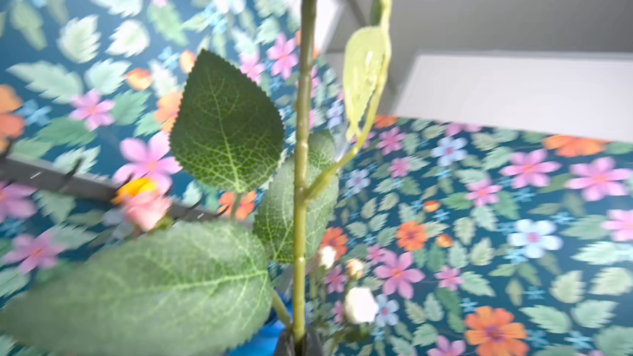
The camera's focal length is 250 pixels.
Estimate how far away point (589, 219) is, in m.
0.560
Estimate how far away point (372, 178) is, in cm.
90.0
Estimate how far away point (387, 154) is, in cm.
88.8
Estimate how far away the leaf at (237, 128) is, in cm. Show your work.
Actual size ≈ 3.9 cm
Opposite edges: (180, 108), (282, 144)
Size in the image = √((282 − 180)² + (144 − 108)²) = 108 px
Distance = focal length × actual size ÷ size in the image = 250 × 3.9 ÷ 108 = 9.0 cm
